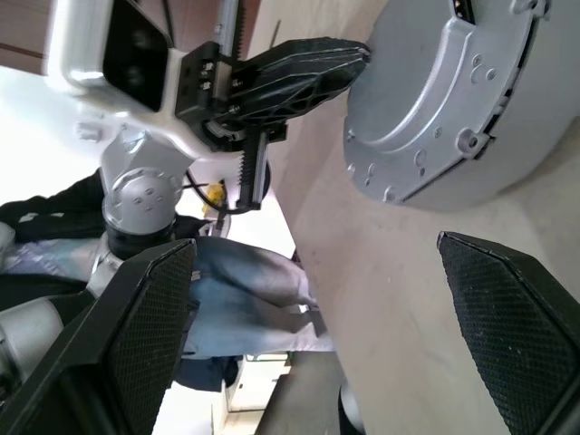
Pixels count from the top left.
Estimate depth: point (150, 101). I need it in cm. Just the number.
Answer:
16.4
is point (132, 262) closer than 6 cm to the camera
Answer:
No
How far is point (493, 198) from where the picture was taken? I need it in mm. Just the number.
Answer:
123
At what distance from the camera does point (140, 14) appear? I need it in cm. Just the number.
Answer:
14.9
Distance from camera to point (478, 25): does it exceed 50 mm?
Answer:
Yes
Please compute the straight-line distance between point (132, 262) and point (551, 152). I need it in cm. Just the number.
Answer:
12.1
